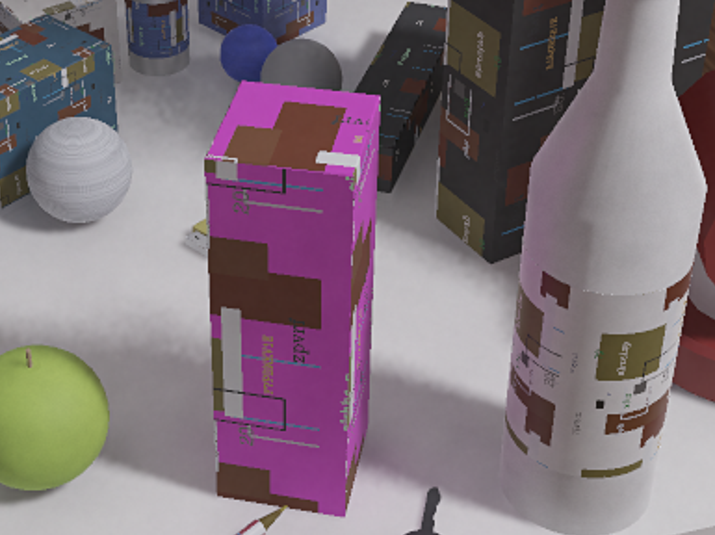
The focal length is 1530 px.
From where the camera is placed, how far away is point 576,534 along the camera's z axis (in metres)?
0.766

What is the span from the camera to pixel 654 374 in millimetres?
712

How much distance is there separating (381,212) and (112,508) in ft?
0.970

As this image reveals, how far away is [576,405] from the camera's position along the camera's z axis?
0.717m

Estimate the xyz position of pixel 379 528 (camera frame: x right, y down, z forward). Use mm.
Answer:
(10, 128, 766)

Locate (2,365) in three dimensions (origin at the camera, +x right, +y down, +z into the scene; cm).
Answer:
(-17.6, 4.9, 75.3)

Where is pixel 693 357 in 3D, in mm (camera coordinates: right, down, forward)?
(178, 47, 834)

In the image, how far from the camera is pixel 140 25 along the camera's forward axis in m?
1.087

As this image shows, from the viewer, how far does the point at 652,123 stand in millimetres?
644

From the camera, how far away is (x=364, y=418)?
2.635 feet

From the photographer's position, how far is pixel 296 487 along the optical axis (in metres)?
0.764

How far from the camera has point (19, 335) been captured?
0.873 metres

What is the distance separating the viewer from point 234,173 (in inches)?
25.82
